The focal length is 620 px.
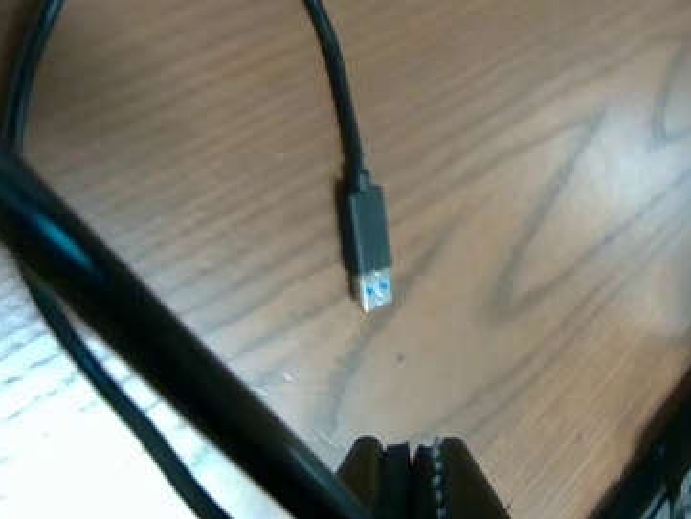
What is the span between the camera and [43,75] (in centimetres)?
14.8

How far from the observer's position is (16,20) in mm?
144

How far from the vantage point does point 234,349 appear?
0.616 feet

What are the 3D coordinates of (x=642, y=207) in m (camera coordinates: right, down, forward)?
(0.156, -0.027, 0.313)

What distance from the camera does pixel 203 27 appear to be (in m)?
0.167

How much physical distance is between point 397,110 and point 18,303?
124mm

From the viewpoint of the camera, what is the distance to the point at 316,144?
0.632ft

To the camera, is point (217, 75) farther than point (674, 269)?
No

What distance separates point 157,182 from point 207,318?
0.041 meters

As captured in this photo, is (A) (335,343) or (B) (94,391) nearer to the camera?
(B) (94,391)

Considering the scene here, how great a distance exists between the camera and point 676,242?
34.0 centimetres

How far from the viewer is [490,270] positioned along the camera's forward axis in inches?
9.79

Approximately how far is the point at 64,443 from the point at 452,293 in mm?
138

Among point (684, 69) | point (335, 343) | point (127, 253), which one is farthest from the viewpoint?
point (684, 69)

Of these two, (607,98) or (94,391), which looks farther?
(607,98)

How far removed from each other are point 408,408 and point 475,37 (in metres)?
0.140

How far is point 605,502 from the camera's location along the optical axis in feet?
1.107

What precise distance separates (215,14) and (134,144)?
0.135 feet

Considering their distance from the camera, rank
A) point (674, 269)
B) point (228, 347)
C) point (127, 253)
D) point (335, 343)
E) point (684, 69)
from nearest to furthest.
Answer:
point (127, 253) → point (228, 347) → point (335, 343) → point (684, 69) → point (674, 269)

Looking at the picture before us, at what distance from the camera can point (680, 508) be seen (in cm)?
33.9

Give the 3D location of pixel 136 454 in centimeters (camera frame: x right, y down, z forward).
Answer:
(-5.6, 5.3, 17.5)

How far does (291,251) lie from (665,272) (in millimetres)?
245

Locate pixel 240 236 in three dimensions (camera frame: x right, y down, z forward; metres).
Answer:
(-0.030, -0.007, 0.183)
